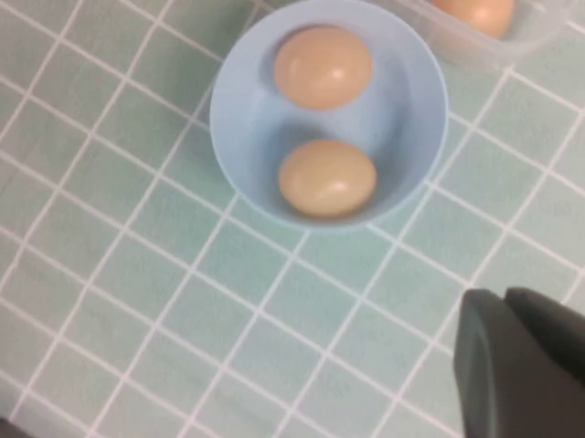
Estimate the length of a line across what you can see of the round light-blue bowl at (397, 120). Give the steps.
Actual size ≈ 12.1 cm
Edges: (210, 114), (447, 114)
Size in the image = 447 - 210 = 237 px
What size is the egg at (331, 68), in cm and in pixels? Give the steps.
Actual size ≈ 5.2 cm
Edges: (274, 68), (372, 68)
Size in the image = 372 - 274 = 98 px
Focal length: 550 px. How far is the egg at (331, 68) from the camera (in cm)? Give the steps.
Depth = focal length · actual size / size in the image = 550 · 5.2 / 98 = 29.2 cm
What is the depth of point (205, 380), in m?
0.333
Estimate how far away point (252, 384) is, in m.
0.331
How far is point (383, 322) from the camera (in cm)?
32.5
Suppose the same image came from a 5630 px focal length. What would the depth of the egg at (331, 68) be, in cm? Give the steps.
Depth = focal length · actual size / size in the image = 5630 · 5.2 / 98 = 298.7 cm
